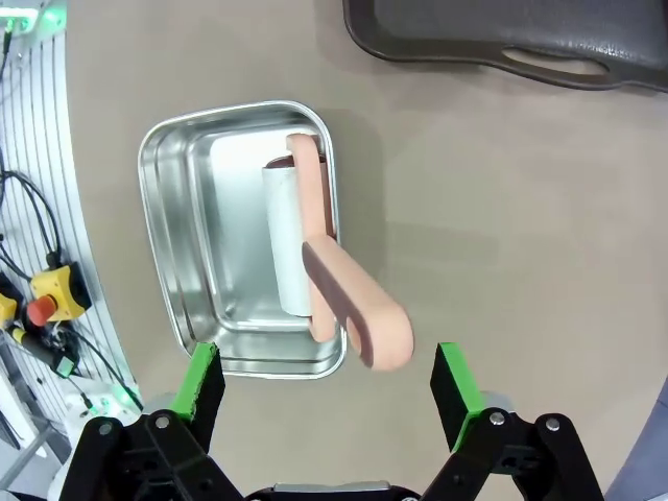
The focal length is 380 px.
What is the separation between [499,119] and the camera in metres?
0.234

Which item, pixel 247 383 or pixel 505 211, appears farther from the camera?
pixel 247 383

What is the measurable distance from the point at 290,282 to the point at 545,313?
8.20 inches

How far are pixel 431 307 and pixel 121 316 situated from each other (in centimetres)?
29.3

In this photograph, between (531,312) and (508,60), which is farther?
(531,312)

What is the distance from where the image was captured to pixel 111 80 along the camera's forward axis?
0.254 m

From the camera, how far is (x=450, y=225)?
264 millimetres

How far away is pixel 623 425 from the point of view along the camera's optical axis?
12.28 inches

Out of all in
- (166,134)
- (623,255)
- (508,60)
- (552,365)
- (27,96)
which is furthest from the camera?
(27,96)

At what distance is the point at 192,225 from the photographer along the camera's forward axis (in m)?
0.276

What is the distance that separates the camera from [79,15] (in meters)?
0.233

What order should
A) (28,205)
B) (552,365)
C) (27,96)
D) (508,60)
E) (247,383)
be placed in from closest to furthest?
(508,60)
(552,365)
(247,383)
(27,96)
(28,205)

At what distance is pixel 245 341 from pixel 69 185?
0.395 m

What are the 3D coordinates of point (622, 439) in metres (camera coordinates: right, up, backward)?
(0.345, -0.217, -0.320)

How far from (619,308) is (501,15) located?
0.856 ft

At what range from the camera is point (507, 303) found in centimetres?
27.9

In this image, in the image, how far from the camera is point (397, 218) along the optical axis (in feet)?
0.879

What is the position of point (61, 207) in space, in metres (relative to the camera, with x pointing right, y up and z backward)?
(-0.418, 0.079, -0.465)

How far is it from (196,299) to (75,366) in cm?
48.2

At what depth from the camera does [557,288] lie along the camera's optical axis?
26.9 cm

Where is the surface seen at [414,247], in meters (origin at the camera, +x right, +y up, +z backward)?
(0.058, 0.008, -0.273)

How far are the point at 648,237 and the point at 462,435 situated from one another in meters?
0.280

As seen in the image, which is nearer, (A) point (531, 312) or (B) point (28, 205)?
(A) point (531, 312)
